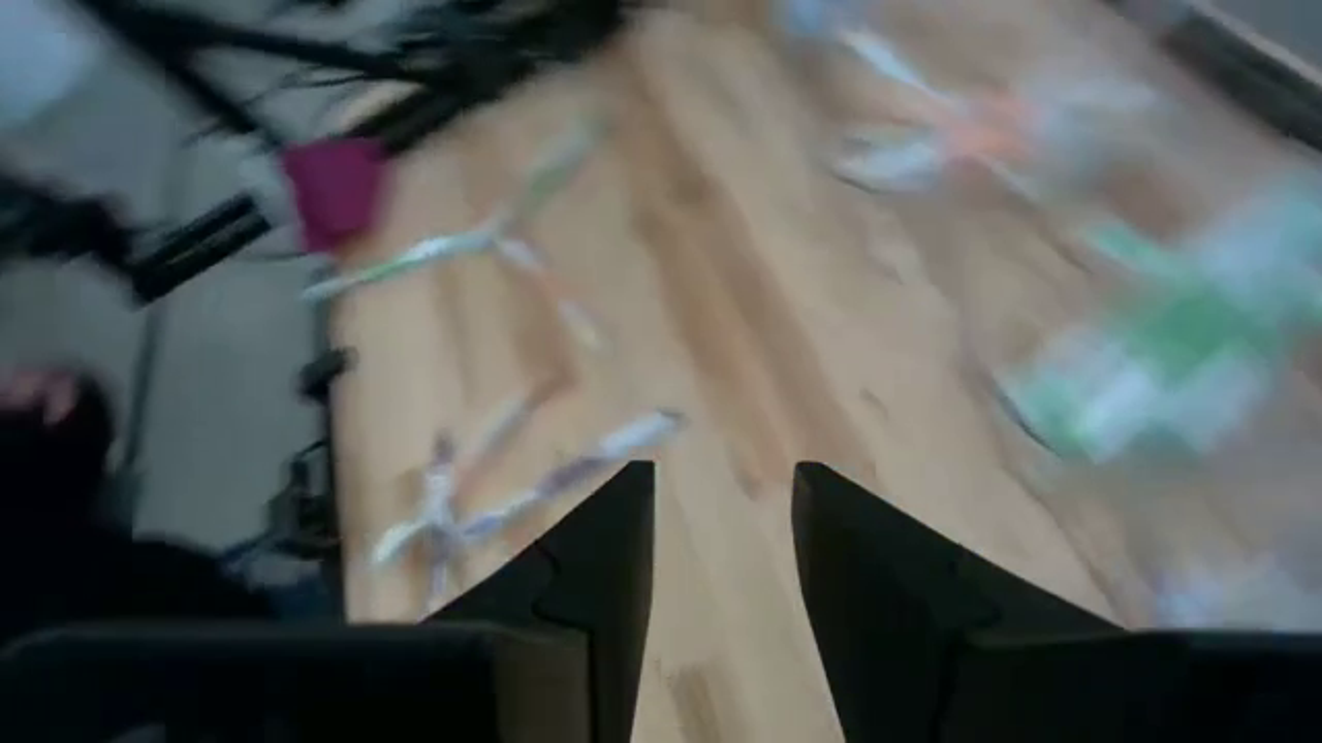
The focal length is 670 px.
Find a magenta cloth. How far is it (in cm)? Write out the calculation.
Location: (333, 166)
Edges: (328, 139), (353, 235)
Size in the image = √((353 - 328)² + (235 - 139)²) = 99 px
True size ≈ 10.3 cm
Distance from the camera = focal length · true size / size in the image = 670 · 10.3 / 99 = 69.7 cm
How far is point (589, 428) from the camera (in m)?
0.506
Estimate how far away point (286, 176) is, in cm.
67.2
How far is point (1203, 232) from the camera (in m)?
0.412
